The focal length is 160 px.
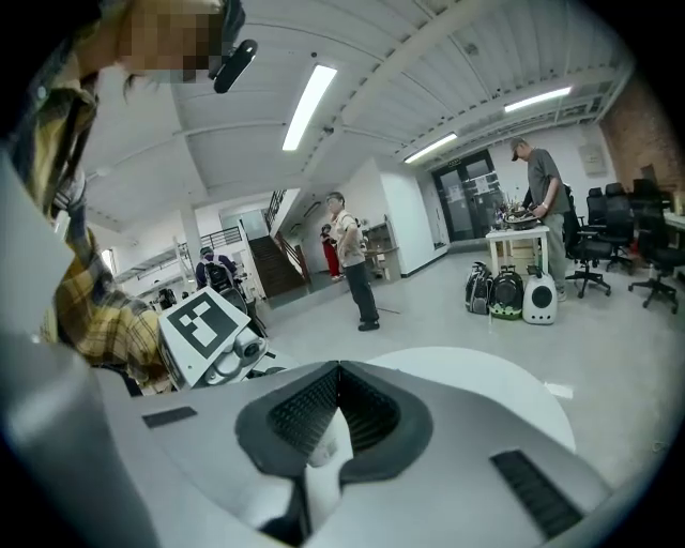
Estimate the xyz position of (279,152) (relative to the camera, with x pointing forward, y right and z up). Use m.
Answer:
(2.165, -1.020, 2.111)

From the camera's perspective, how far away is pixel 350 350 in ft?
5.225

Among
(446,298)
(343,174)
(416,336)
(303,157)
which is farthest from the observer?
(343,174)

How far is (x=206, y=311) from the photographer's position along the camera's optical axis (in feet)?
0.426

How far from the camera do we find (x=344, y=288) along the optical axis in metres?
3.880

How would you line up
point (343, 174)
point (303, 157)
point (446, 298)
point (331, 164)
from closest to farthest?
1. point (446, 298)
2. point (303, 157)
3. point (331, 164)
4. point (343, 174)

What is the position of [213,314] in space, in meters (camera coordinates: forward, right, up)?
(0.135, -0.128, -0.034)

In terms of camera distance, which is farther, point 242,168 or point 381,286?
point 381,286

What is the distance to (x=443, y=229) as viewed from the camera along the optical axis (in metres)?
4.415

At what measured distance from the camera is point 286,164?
2.557 metres

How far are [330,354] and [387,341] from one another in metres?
0.616

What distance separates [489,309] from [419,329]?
0.736m

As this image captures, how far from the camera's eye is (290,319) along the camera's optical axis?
3074 millimetres

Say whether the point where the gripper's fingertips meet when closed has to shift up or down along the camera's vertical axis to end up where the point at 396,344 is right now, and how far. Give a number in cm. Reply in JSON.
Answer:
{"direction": "down", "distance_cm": 56.3}

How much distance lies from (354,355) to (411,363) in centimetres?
126.1

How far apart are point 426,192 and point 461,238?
174.9cm

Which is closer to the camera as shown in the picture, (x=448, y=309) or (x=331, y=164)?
(x=448, y=309)

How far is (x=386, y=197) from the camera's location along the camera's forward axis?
315.0cm

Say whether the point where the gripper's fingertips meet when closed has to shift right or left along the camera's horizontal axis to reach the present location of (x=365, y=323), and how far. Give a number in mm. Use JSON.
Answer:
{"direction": "right", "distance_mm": 292}

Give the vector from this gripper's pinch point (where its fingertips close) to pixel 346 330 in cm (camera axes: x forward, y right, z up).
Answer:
(193.7, 6.5, -59.5)

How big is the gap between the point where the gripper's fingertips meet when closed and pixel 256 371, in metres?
0.115

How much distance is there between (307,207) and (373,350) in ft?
15.197

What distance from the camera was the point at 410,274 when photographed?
11.482 feet

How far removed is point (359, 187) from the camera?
3578 millimetres

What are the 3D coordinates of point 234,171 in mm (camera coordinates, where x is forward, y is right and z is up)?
(2161, -1824, 1857)

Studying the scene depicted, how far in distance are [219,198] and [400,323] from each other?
11.644 feet

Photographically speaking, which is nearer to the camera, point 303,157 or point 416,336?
point 416,336
